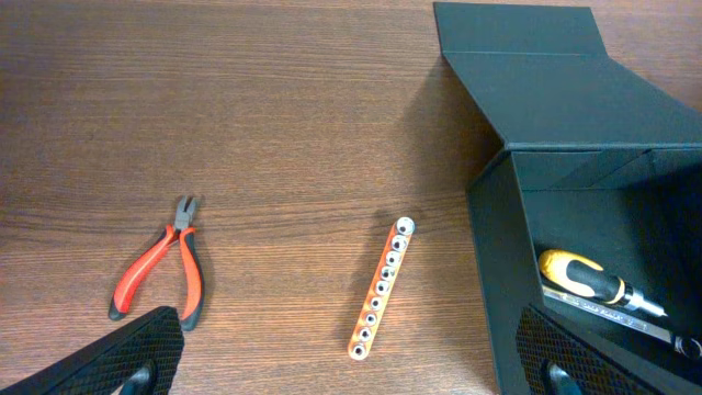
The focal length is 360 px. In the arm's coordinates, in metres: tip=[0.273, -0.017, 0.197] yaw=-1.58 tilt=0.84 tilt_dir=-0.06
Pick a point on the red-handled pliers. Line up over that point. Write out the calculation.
Red-handled pliers: pixel (179, 230)
Going straight down, the gripper lands at: (333, 335)
Offset right in the image ~ -0.131 m
Offset up in the image ~ 0.079 m
Image right, in the arm's axes = (cos(yaw), sin(yaw)) = (cos(-1.58), sin(-1.58)) = (-0.009, -1.000)
Image up, in the arm's axes = (-sin(yaw), cos(yaw)) = (1.000, -0.009)
Move = offset right * image right + offset up * image up = -0.131 * (-0.009, -1.000) + 0.079 * (1.000, -0.009) = (0.080, 0.130) m
New position = tip + move = (0.273, -0.017) + (0.080, 0.130) = (0.353, 0.113) m
Length of the move = sqrt(0.080**2 + 0.130**2) = 0.153 m
Lined up already (within 0.02 m)? 0.153 >= 0.02, so no
